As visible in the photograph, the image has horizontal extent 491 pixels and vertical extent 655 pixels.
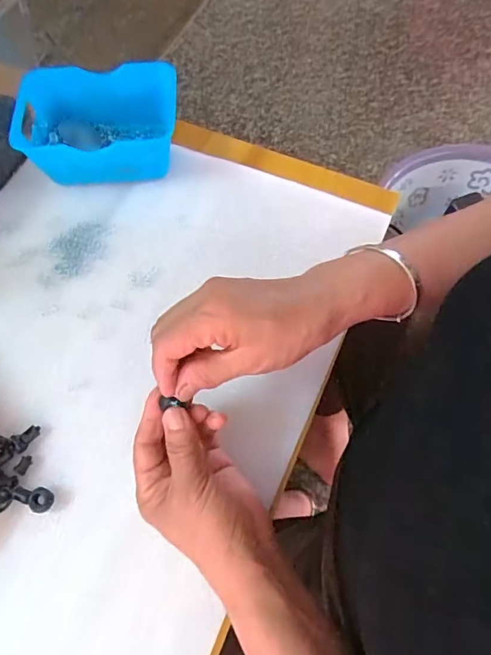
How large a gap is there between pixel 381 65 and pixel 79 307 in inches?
45.79

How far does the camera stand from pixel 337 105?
1155 mm

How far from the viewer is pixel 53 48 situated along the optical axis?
123.4 cm

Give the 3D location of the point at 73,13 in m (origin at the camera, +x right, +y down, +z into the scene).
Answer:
(-0.490, -0.895, 1.275)

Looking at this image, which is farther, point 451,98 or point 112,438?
point 451,98

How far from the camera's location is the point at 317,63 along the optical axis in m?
1.20

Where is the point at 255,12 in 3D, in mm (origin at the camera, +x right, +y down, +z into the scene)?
(26, -865, 1247)

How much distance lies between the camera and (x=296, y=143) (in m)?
1.11

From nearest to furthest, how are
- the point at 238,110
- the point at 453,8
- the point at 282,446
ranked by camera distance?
the point at 282,446, the point at 238,110, the point at 453,8

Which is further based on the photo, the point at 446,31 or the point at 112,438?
the point at 446,31

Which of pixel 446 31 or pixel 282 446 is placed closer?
pixel 282 446

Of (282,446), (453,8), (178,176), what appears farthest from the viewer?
(453,8)

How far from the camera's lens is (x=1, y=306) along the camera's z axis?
0.41 meters

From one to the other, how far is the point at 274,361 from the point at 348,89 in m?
1.12

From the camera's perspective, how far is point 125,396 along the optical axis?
38.9 cm

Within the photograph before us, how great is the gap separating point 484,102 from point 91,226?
113.9cm

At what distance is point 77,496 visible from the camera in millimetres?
361

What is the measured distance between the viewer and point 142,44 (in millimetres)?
1350

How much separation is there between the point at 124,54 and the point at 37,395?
135.7 centimetres

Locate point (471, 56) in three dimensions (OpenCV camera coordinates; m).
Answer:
(0.593, -0.717, 1.232)

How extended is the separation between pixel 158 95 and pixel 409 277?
0.32 metres

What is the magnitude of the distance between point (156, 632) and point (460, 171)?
75.2cm

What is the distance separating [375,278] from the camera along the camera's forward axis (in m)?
0.31
